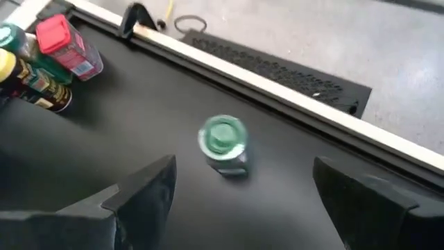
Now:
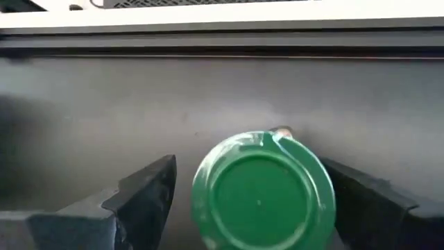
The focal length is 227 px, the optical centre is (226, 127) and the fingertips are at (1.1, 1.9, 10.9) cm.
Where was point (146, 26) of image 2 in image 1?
[208, 66]
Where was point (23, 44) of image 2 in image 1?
[142, 45]
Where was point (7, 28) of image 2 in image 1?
[138, 34]
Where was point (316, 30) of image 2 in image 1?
[286, 106]
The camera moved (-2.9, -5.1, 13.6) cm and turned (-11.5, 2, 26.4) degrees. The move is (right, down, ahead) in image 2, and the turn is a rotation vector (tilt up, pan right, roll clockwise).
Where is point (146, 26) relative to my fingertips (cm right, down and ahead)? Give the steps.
Match in image 1: (208, 66)
Lens distortion: small, but the parallax is too slight for a reliable depth
Estimated depth ≈ 18.0 cm
Right of the camera = (x - centre x) * depth / focal length = (146 - 226) * 18.0 / 227 = -6.3 cm
Down from the camera = (y - centre y) * depth / focal length = (26 - 127) * 18.0 / 227 = -8.0 cm
Offset = (right, down, depth) - fingertips = (-6.3, -8.0, 18.0) - (1.1, 1.9, 10.9) = (-7.4, -9.9, 7.1) cm
If I closed now, would that point be between the fingertips? no
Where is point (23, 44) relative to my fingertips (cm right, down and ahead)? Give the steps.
Match in image 1: (142, 45)
Lens distortion: small
Without the rotation = (142, 45) rotated by (11.5, -2, -26.4) degrees = (84, 43)
Shift in x = 84 - 23 = 61 px
Pixels from centre = 84 - 226 = -142 px
Depth = (focal length * move right - pixels from centre * move ahead) / shift = (227 * (-2.9) - (-142) * 13.6) / 61 = (-658.3 - (-1931.2)) / 61 = 1272.9 / 61 = 20.9 cm
Right of the camera ≈ -19.0 cm
Down from the camera ≈ -7.6 cm
Offset = (right, down, depth) - fingertips = (-19.0, -7.6, 20.9) - (1.1, 1.9, 10.9) = (-20.1, -9.5, 10.0) cm
If I closed now, would that point be between the fingertips? no
